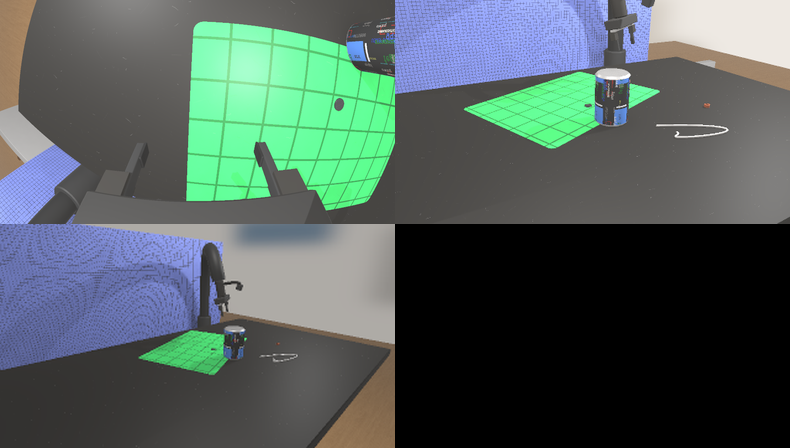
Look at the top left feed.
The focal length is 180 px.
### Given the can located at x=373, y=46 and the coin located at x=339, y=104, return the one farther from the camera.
the coin

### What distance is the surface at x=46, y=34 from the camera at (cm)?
22.6 centimeters

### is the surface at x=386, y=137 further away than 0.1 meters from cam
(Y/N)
Y

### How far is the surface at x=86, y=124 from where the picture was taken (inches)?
10.4 inches

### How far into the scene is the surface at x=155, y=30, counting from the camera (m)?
0.212 meters

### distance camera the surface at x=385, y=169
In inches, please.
8.9 inches

